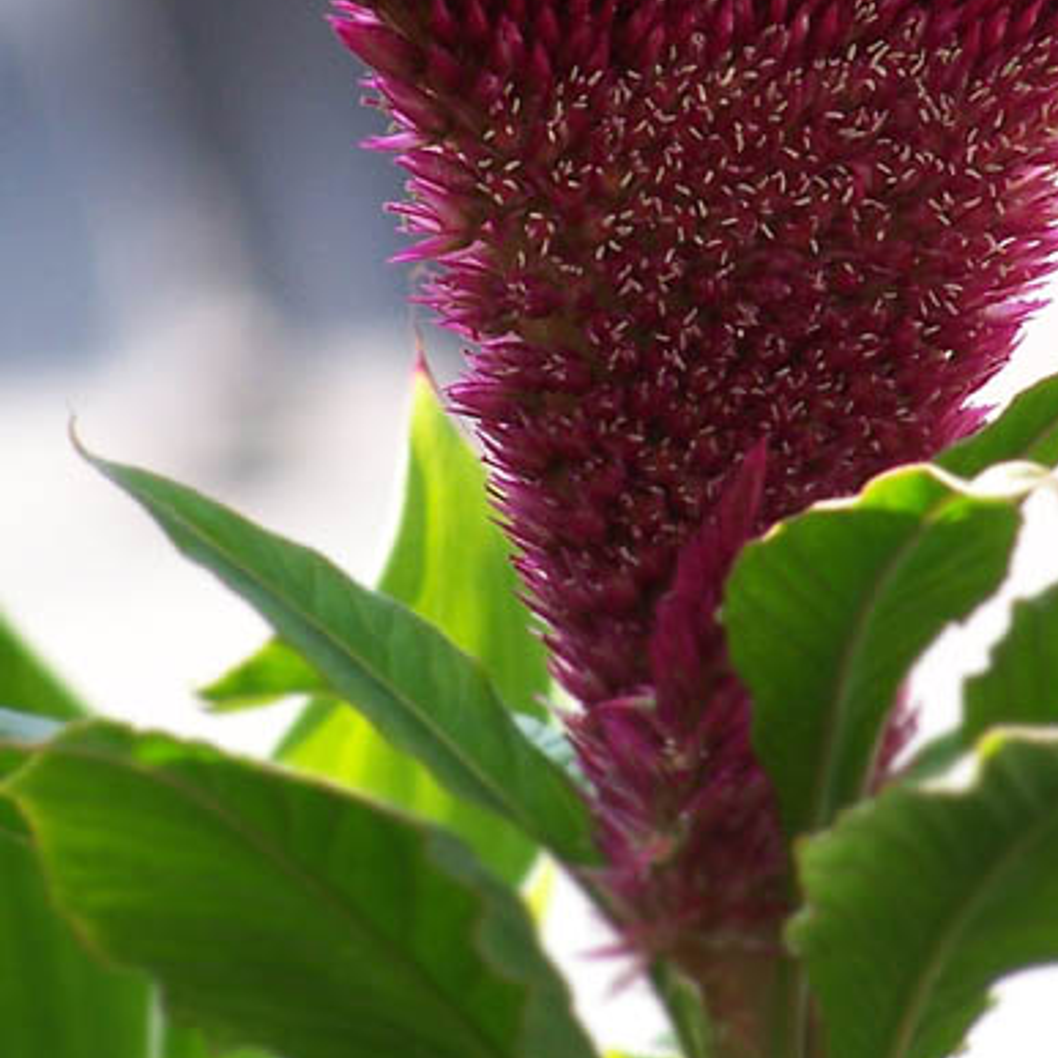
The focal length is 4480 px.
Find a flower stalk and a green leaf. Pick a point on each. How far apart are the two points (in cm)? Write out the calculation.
Flower stalk: pixel (731, 28), depth ≈ 39.6 cm
Green leaf: pixel (378, 665), depth ≈ 41.5 cm
Gap across the image ≈ 6.7 cm
Depth gap = 41.5 − 39.6 = 1.9 cm
Distance = √(gap across the image² + depth gap²) = √(6.7² + 1.9²) = 7.0 cm
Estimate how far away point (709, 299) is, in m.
0.405
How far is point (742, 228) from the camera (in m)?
0.403
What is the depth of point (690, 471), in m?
0.408
